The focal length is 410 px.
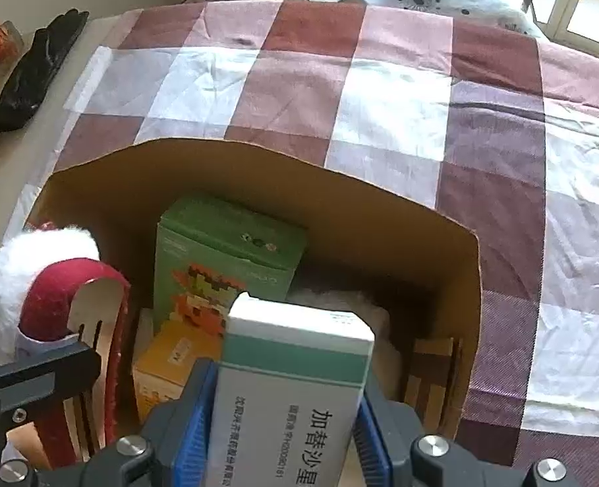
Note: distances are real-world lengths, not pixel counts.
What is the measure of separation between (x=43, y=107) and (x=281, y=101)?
0.341m

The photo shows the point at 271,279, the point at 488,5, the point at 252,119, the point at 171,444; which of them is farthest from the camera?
the point at 488,5

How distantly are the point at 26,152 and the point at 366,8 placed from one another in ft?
1.511

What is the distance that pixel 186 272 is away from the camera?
21.6cm

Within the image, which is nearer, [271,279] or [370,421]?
[370,421]

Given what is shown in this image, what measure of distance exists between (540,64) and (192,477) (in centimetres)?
46.6

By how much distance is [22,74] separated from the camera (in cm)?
44.7

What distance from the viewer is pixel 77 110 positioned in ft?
1.415

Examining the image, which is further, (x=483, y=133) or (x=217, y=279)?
(x=483, y=133)

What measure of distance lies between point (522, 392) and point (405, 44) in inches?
13.81

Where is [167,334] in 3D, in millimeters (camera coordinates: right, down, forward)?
(-80, 55, 233)

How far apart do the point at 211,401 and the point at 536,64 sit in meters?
0.445

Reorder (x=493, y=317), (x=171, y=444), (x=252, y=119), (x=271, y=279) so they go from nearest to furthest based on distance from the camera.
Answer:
(x=171, y=444)
(x=271, y=279)
(x=493, y=317)
(x=252, y=119)

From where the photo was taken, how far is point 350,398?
9.5cm

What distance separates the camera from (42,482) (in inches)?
2.41

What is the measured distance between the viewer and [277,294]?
20.7 centimetres

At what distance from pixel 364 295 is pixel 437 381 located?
0.091m

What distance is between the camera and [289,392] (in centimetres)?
9.4

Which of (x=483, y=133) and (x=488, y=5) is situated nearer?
(x=483, y=133)

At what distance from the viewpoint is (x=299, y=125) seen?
37.0cm

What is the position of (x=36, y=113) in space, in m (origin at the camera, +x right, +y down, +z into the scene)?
(-0.359, -0.184, 0.453)

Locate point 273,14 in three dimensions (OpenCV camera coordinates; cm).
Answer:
(-2.8, -27.2, 42.6)

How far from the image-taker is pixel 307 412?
0.094 metres
